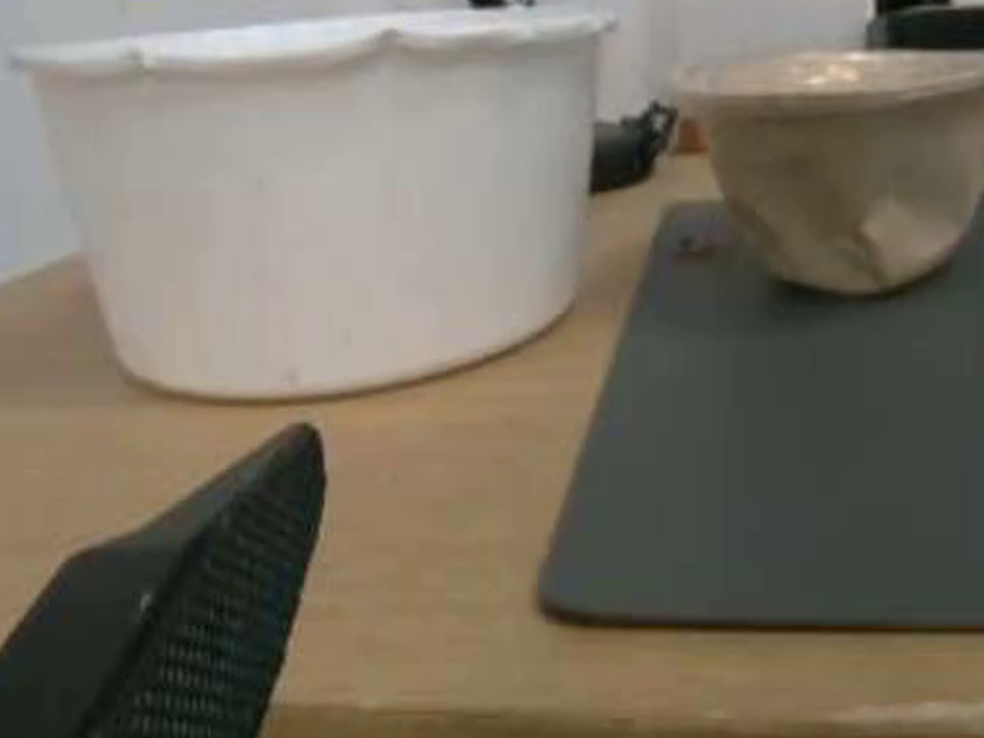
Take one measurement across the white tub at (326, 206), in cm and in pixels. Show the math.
Physical size ≈ 18.4 cm
Opposite edges: (76, 230), (587, 183)
Apparent size = sqrt((587 - 76)^2 + (230 - 183)^2) = 513 px
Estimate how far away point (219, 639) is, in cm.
9.3
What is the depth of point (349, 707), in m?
0.188
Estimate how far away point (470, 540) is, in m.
0.242
